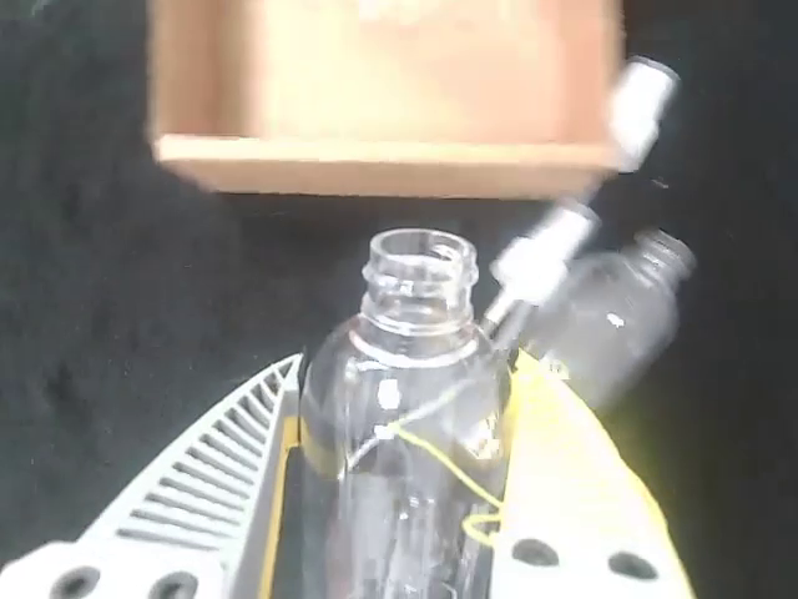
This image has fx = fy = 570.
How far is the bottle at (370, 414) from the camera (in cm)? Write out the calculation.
True span ~ 4.0 cm
Opposite edges: (301, 414), (499, 414)
Apparent span = 499 - 301 = 198 px
Distance from the camera = focal length * true span / apparent span = 570 * 4.0 / 198 = 11.5 cm
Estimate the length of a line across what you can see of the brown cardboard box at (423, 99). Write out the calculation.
True span ~ 15.7 cm
Opposite edges: (151, 99), (609, 99)
Apparent span = 609 - 151 = 458 px
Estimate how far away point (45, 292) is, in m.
0.25
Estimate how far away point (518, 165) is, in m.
0.19
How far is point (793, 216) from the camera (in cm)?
23.9
